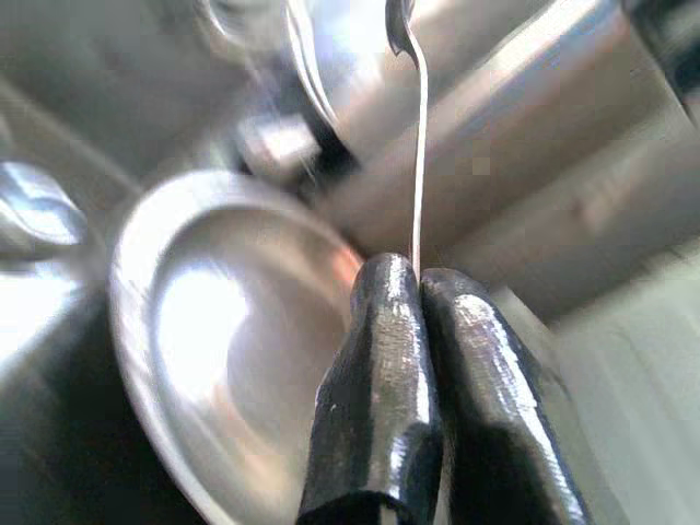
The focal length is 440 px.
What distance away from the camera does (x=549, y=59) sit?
27.2 centimetres

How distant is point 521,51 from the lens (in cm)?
30.2

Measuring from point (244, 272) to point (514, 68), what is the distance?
8.91 inches

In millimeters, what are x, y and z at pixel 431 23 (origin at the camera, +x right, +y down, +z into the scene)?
(61, -186, 341)

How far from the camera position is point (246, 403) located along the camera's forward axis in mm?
180

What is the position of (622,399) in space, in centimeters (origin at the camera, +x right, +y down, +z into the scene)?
(25.6, 13.3, 41.4)

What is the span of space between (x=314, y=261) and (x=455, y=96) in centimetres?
17.3

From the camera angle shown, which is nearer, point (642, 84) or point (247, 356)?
point (247, 356)

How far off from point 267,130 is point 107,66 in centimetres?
23.1

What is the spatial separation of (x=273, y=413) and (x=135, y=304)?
0.266 feet

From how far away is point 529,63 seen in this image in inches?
11.21

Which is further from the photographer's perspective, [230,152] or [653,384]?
[653,384]

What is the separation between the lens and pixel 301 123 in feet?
1.293

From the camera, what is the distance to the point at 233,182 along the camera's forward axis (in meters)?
0.227

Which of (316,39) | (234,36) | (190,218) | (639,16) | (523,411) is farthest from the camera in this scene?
(316,39)

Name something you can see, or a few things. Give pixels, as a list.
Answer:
- steel spoon [420, 165]

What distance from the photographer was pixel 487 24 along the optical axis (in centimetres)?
33.3

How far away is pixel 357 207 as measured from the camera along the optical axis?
33.1 cm
